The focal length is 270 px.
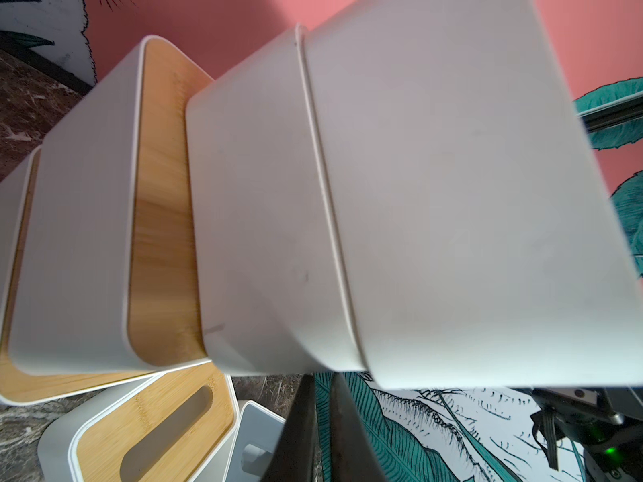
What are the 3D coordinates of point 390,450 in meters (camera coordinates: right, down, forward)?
(0.162, 0.458, 0.645)

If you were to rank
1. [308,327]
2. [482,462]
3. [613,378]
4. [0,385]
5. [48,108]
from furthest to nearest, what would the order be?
[482,462] → [48,108] → [0,385] → [308,327] → [613,378]

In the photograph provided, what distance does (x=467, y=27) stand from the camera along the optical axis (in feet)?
0.21

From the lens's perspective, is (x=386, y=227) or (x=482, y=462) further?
(x=482, y=462)

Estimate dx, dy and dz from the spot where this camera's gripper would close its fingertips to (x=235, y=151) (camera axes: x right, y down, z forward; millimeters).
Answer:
(-31, -79, 1)

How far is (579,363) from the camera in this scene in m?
0.06

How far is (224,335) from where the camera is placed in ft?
0.32

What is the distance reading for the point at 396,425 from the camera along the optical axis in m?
0.65

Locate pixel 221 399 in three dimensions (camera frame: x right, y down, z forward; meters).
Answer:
(-0.136, 0.201, 0.372)

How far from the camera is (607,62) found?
0.47 m

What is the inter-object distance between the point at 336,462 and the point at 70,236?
4.88 inches

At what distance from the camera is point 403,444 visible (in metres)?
0.64

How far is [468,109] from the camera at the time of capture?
6.4 centimetres

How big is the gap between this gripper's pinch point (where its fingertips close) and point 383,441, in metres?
0.70

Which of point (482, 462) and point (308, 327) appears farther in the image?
point (482, 462)

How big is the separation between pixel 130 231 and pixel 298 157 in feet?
0.20

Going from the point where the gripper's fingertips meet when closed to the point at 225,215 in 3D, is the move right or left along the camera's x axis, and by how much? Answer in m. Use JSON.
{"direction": "left", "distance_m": 0.035}

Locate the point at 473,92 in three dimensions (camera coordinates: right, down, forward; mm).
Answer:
(36, -33, 64)

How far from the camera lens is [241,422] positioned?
39.2cm

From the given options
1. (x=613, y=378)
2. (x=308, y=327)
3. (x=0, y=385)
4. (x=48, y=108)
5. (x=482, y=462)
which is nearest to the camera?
(x=613, y=378)

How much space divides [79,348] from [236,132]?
3.63 inches

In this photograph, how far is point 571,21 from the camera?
394 mm

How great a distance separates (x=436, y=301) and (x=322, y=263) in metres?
0.03

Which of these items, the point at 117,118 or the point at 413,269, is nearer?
the point at 413,269

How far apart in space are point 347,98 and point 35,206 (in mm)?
158

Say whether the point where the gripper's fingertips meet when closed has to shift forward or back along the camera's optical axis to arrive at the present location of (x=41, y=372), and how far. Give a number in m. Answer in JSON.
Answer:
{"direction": "forward", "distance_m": 0.023}

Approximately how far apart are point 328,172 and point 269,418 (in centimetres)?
46.8
